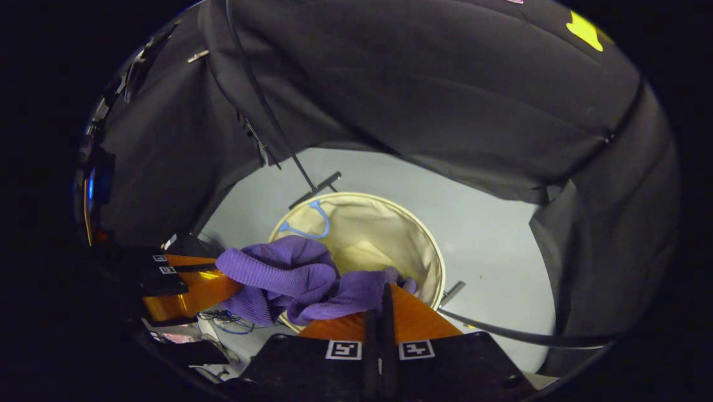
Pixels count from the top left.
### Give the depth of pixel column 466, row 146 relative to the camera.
28.1 inches

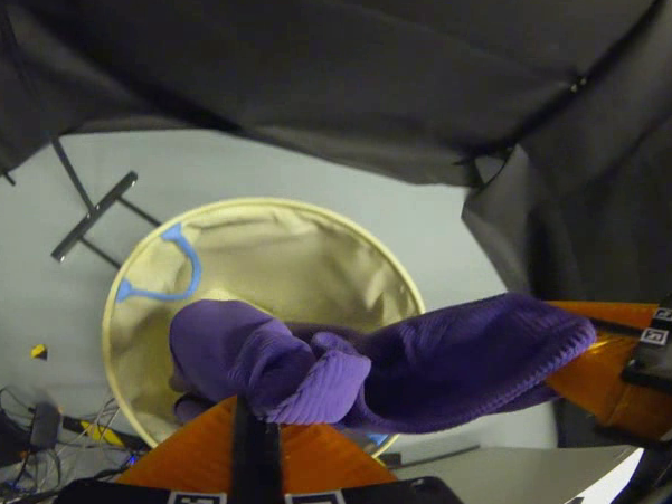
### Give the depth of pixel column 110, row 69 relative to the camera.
21.9 inches

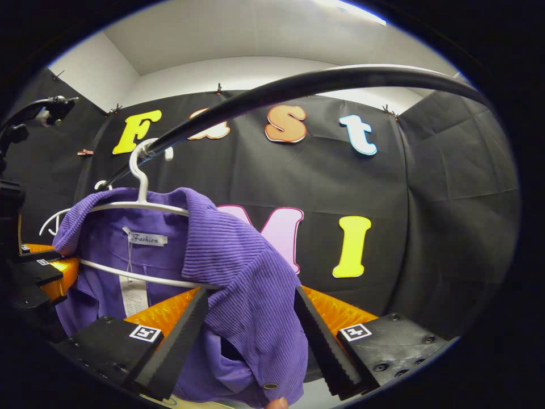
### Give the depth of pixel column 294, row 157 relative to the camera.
29.8 inches

